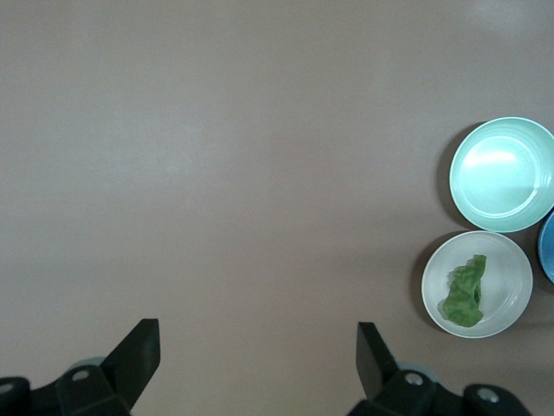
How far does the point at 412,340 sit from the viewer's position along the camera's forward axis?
62.9 cm

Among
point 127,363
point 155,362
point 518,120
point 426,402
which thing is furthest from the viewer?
point 518,120

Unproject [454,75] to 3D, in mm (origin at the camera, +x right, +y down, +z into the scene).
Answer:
(304, -237, 580)

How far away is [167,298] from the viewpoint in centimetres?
62.0

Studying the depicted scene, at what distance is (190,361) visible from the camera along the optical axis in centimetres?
63.3

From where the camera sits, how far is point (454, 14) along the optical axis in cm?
57.0

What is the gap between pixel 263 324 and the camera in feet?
2.052

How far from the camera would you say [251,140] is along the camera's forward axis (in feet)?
1.938

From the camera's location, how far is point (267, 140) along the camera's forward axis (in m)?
0.591

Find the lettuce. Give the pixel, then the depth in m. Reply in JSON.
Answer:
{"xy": [465, 290], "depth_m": 0.585}

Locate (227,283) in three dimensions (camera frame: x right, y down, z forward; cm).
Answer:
(-9.7, 13.2, 61.8)

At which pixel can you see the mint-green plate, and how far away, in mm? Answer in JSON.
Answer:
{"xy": [502, 173], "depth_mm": 590}

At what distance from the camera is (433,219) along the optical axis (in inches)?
23.85

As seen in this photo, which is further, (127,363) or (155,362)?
(155,362)

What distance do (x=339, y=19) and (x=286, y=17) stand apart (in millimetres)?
92

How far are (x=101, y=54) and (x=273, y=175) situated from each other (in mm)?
364

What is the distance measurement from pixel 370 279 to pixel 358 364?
1.615ft

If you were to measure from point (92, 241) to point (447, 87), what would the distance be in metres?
0.693

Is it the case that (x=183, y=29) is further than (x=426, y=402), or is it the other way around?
(x=183, y=29)
